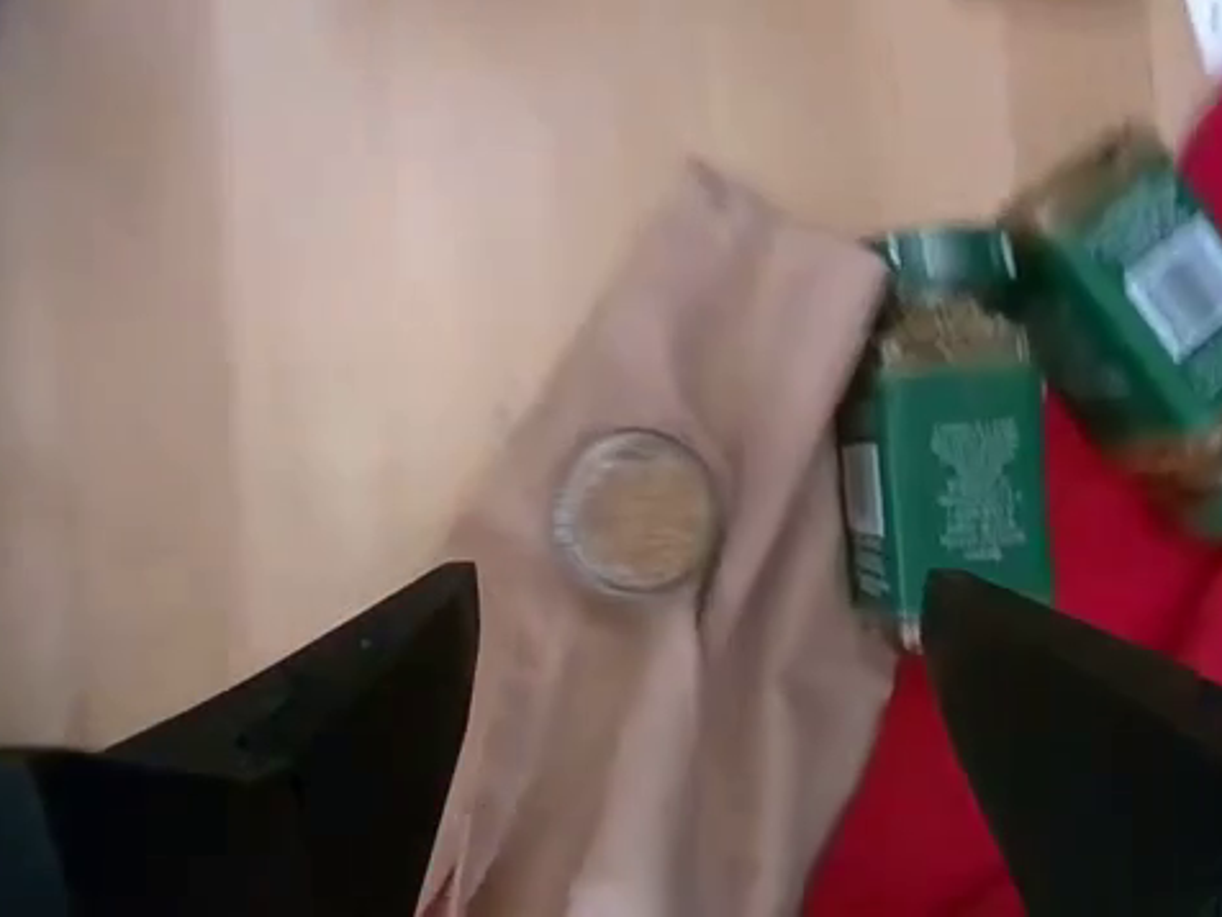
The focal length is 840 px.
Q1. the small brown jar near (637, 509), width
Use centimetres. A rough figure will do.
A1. 4 centimetres

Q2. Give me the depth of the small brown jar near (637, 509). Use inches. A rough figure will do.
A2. 9 inches

